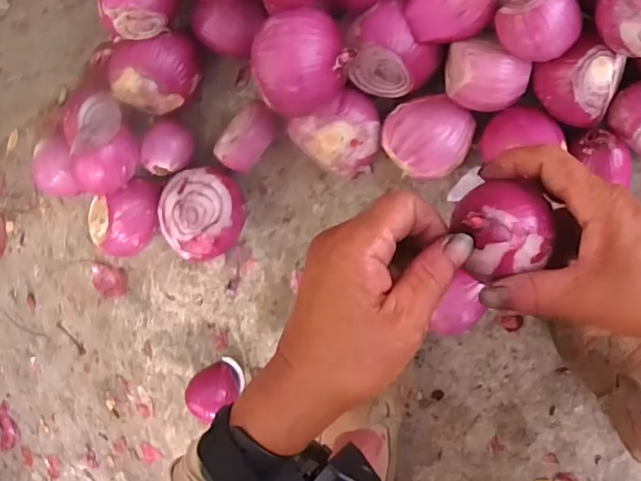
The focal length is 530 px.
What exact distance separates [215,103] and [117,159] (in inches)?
4.58

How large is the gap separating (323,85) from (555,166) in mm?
193

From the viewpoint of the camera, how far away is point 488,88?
38.6cm

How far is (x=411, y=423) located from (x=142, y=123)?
16.63 inches

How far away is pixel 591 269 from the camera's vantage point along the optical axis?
236 mm

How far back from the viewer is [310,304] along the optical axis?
25.0 centimetres

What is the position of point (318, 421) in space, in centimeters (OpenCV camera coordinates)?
(-0.4, 8.4, 24.5)

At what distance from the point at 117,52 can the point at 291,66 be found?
198 millimetres

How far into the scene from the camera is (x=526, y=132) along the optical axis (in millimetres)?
384

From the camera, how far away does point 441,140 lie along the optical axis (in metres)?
0.429

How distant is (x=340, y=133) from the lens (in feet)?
1.442

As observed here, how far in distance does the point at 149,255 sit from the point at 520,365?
409 millimetres

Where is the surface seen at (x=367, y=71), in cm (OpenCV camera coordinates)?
(3.2, -13.6, 41.8)

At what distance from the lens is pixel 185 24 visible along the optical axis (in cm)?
45.2

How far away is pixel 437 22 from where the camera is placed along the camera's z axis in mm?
382

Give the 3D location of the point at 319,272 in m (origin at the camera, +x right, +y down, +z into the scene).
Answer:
(0.000, 0.015, 0.249)

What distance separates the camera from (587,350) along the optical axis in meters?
0.412
